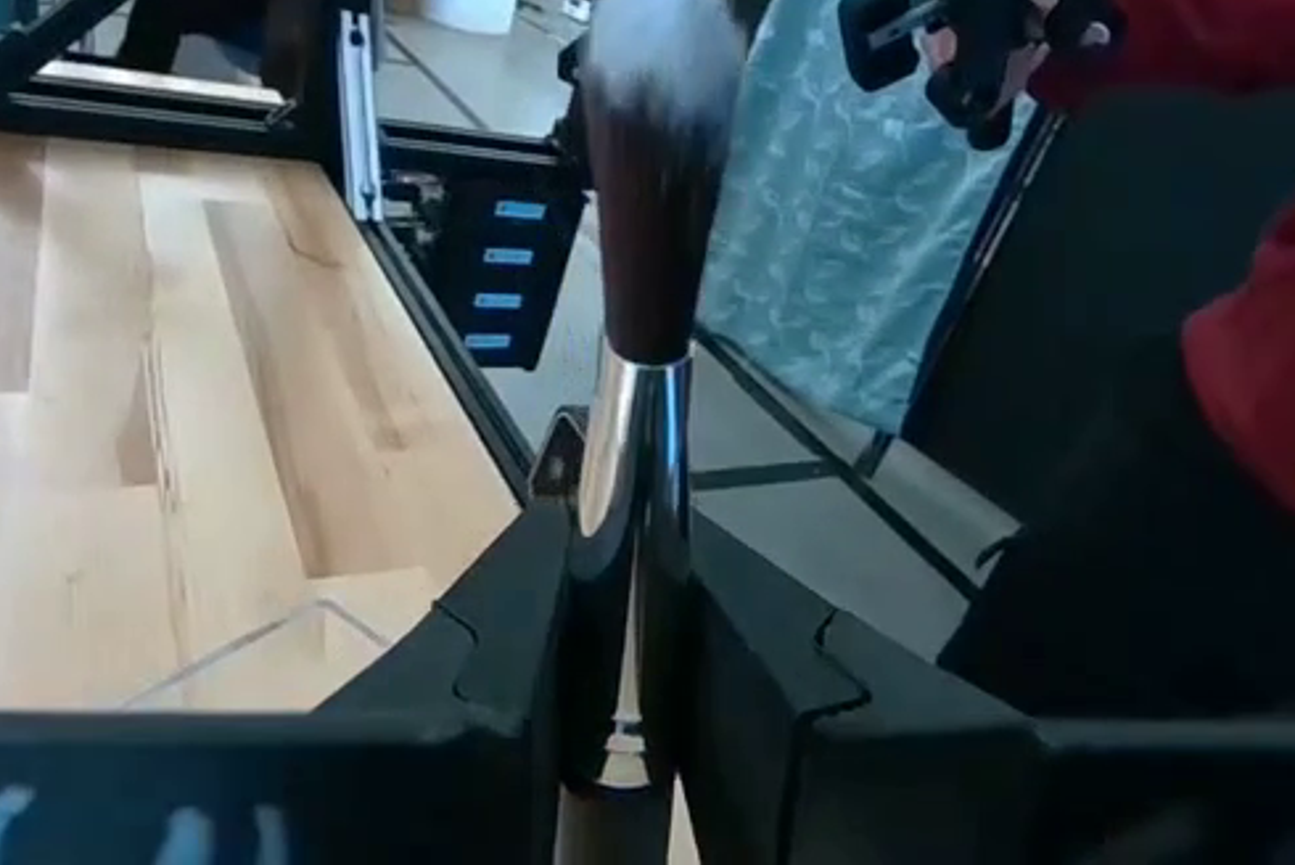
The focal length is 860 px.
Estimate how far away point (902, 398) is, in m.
2.141
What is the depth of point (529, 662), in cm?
6.4
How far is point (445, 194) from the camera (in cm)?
69.9
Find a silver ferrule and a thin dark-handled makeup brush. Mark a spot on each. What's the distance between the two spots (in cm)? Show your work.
Silver ferrule: at (632, 485), depth ≈ 8.2 cm
Thin dark-handled makeup brush: at (662, 48), depth ≈ 6.6 cm
Difference across the image ≈ 3.5 cm
Depth difference = 8.2 − 6.6 = 1.6 cm
Total distance = √(difference across the image² + depth difference²) = √(3.5² + 1.6²) = 3.8 cm
